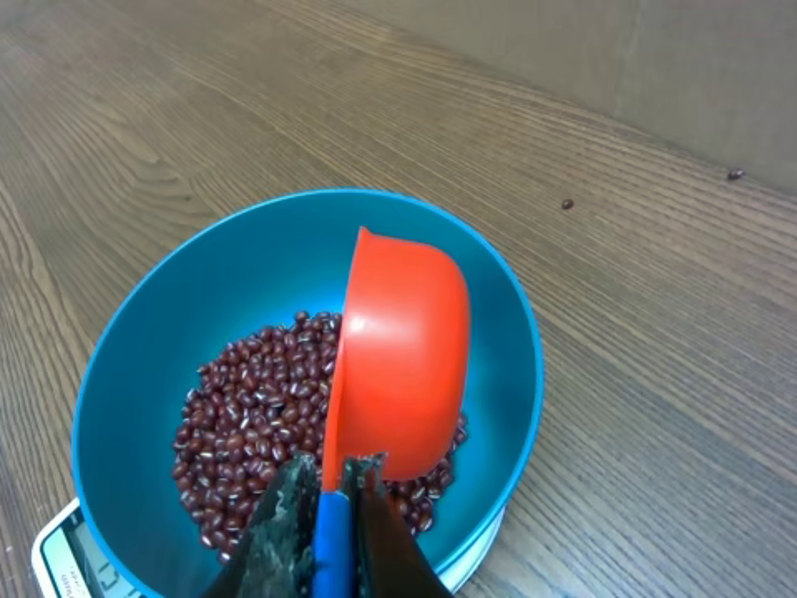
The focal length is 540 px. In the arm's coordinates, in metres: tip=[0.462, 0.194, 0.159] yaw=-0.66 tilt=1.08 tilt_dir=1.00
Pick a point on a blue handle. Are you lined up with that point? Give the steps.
Blue handle: at (334, 540)
Going straight down, the gripper lands: below the picture
Gap right in the picture ≈ 0.003 m
Gap up in the picture ≈ -0.012 m (as if seen from straight overhead; perspective puts the point's pixel above the landing spot)
Picture right, in the arm's axes = (cos(yaw), sin(yaw)) = (cos(-0.66), sin(-0.66)) = (0.790, -0.613)
Picture up, in the arm's axes = (-sin(yaw), cos(yaw)) = (0.613, 0.790)
Move = gap right × picture right + gap up × picture up = 0.003 × (0.790, -0.613) + (-0.012) × (0.613, 0.790) = (-0.005, -0.011) m
Goal = tip + move = (0.462, 0.194) + (-0.005, -0.011) = (0.457, 0.183) m
Length of the move = √((-0.005)² + (-0.011)²) = 0.012 m
Lined up (within 0.02 m)? 0.012 < 0.02, so yes
